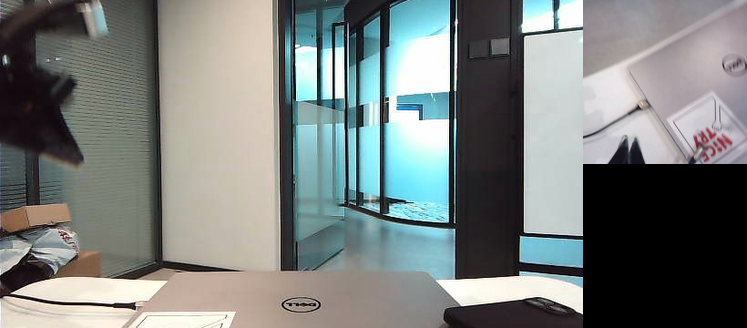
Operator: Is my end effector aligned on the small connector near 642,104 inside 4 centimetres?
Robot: no
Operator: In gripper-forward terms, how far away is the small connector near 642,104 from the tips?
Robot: 15.5 centimetres
